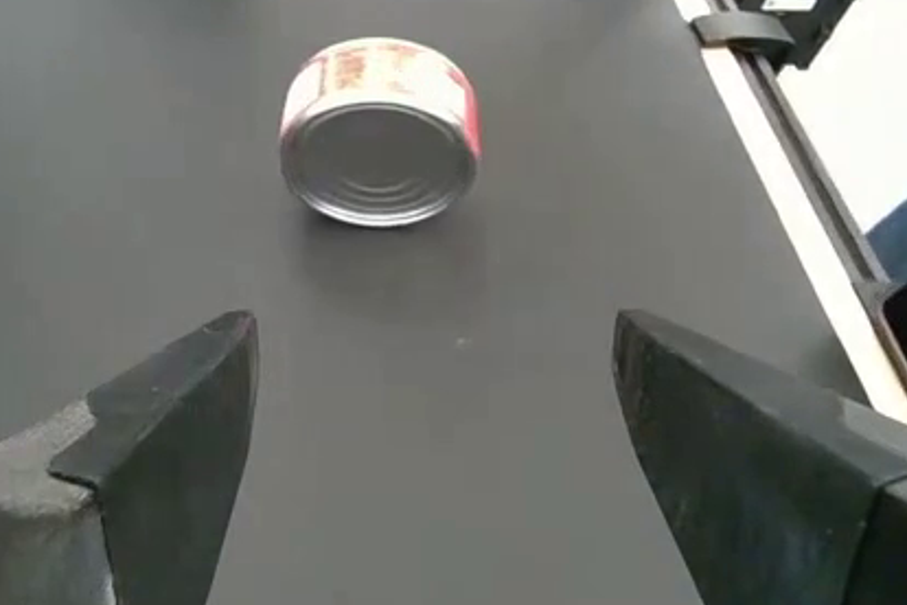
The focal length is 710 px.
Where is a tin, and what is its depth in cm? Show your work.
Pixel: (382, 132)
Opposite edges: (281, 132), (478, 132)
Span in pixels = 478 - 281 = 197 px
True span ≈ 8.0 cm
Depth = focal length * true span / span in pixels = 710 * 8.0 / 197 = 28.8 cm
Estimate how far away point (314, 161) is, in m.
0.301
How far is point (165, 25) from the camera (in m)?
0.433
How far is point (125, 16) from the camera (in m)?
0.439
